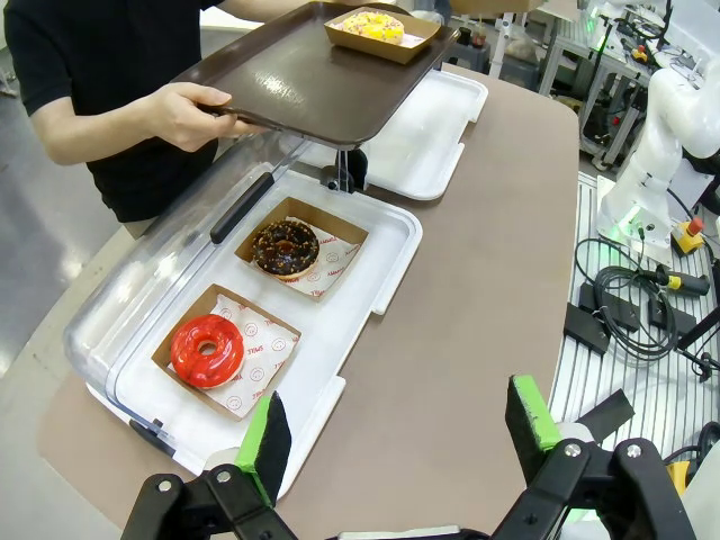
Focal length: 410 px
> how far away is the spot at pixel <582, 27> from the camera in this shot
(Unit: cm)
I'd say 164.4 centimeters.
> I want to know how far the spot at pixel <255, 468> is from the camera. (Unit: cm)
9.8 centimeters or so.
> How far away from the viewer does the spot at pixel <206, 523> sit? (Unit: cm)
Around 9.0 centimeters.
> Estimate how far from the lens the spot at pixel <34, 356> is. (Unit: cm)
That's 127.6 centimeters.
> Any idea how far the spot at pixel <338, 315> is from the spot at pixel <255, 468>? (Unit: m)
They're about 0.451 meters apart.
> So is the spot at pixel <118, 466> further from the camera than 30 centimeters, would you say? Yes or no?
yes
